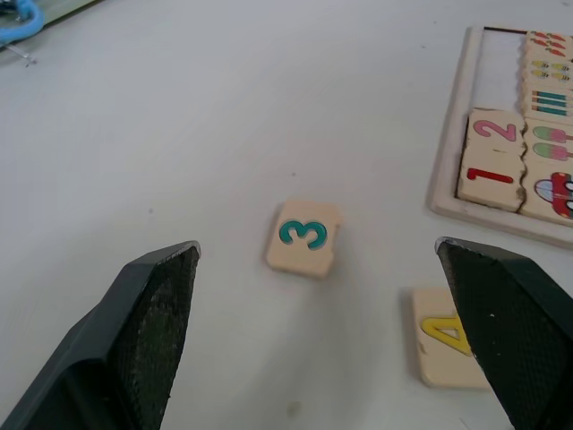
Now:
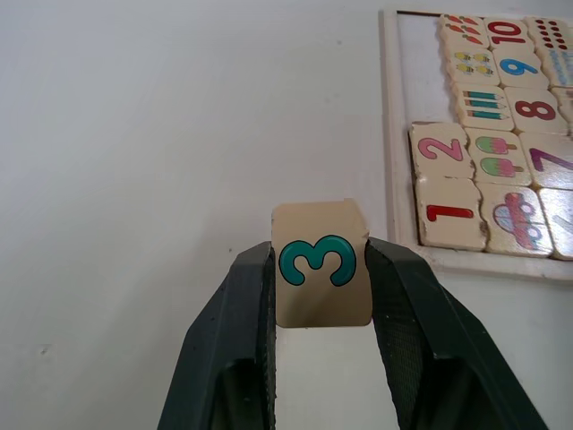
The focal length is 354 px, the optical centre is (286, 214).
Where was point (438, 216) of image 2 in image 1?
[477, 177]
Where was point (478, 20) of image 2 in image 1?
[567, 37]
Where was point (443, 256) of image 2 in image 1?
[476, 210]
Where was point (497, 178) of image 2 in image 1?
[547, 159]
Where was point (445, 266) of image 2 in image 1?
[476, 218]
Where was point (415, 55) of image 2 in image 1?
[493, 62]
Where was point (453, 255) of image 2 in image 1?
[486, 210]
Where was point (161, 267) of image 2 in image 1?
[239, 177]
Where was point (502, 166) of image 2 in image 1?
[556, 151]
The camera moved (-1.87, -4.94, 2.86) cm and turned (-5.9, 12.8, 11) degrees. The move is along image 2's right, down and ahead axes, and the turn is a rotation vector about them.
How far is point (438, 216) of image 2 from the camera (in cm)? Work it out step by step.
Match in image 1: (477, 177)
Lens distortion: small
Without the rotation = (477, 177) rotated by (5.9, -12.8, -11) degrees = (375, 118)
Parallax in y = 118 - 216 = -98 px
Pixels from centre = 118 - 214 = -96 px
Depth = (focal length * move down - pixels from centre * move ahead) / parallax = (354 * (-4.94) - (-96) * 2.86) / (-98) = (-1748.76 - (-274.56)) / (-98) = -1474.2 / (-98) = 15.0 cm
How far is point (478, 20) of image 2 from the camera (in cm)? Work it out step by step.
Match in image 1: (567, 37)
Lens distortion: small
Without the rotation = (567, 37) rotated by (5.9, -12.8, -11) degrees = (431, -25)
Parallax in x = 431 - 478 = -47 px
Pixels from centre = 431 - 286 = 145 px
Depth = (focal length * move right - pixels from centre * move ahead) / parallax = (354 * (-1.87) - 145 * 2.86) / (-47) = (-661.98 - 414.7) / (-47) = -1076.68 / (-47) = 22.9 cm
